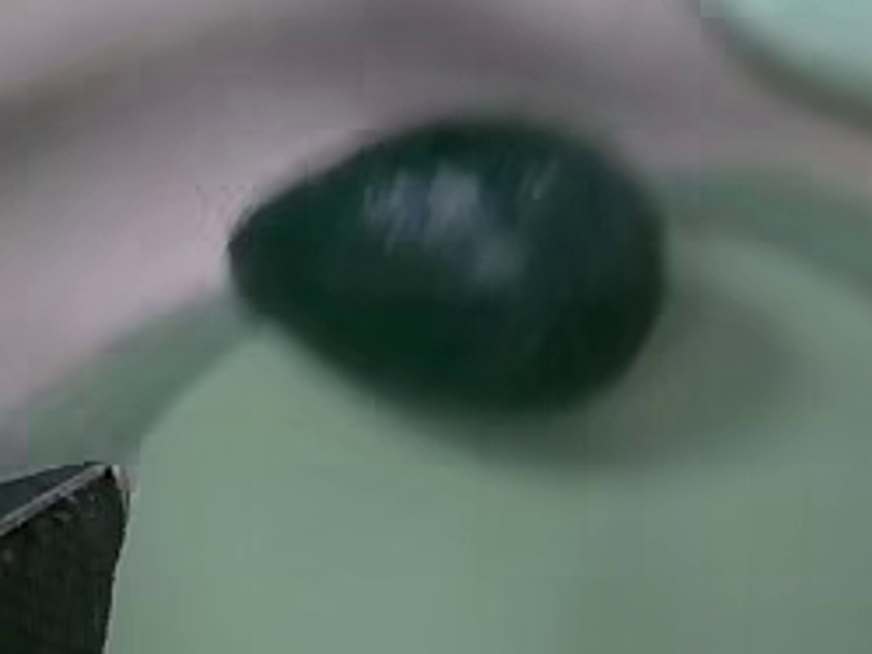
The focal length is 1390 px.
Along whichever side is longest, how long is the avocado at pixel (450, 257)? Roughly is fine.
79 mm
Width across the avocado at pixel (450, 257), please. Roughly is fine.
51 mm
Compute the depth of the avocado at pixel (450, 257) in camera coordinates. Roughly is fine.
233 mm
